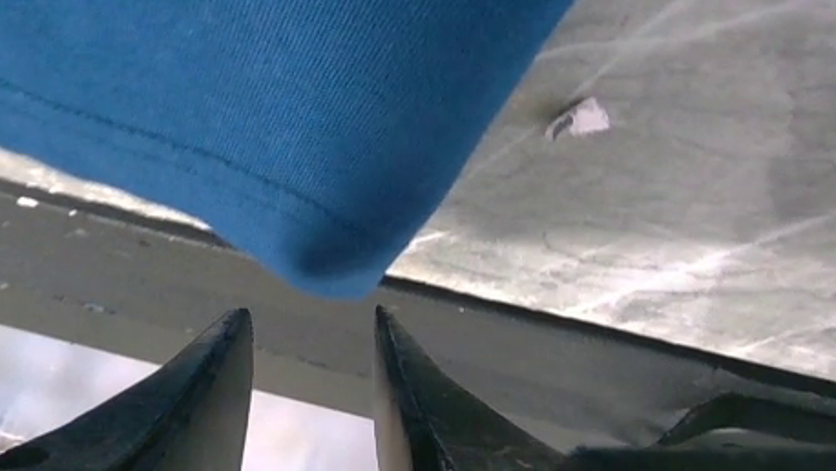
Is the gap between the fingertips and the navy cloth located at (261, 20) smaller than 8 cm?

yes

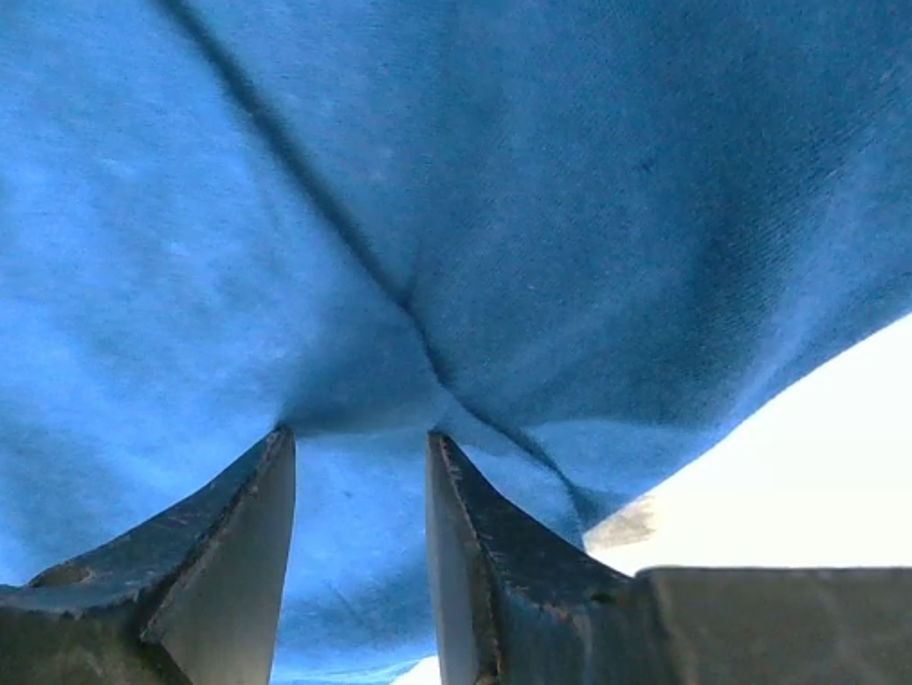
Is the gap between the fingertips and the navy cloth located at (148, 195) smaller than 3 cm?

no

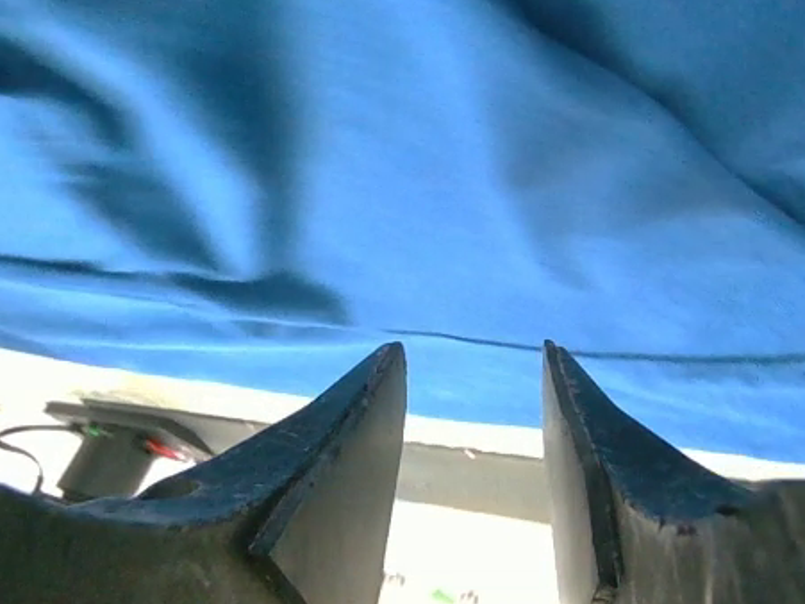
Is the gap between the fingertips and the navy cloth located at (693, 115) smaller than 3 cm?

no

